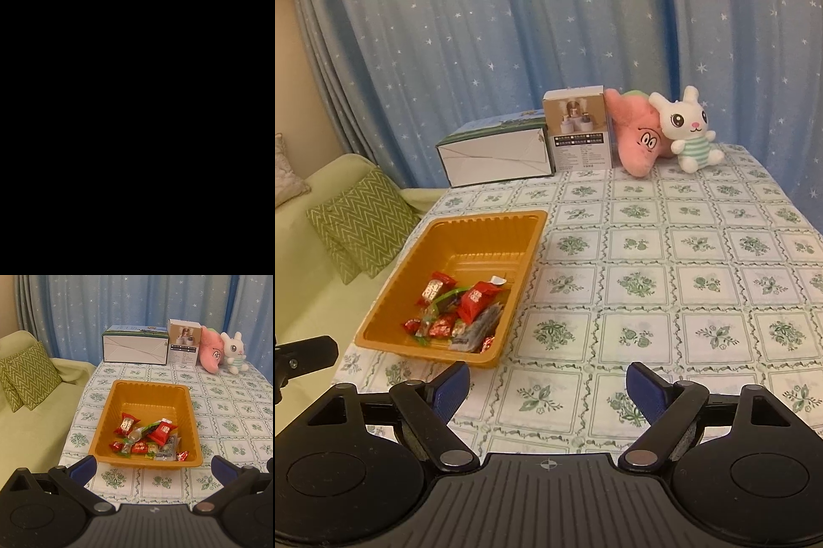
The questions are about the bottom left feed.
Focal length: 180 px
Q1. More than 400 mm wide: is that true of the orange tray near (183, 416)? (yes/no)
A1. no

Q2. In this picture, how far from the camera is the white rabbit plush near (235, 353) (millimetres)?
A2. roughly 678 mm

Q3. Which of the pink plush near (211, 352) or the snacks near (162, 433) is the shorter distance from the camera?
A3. the snacks

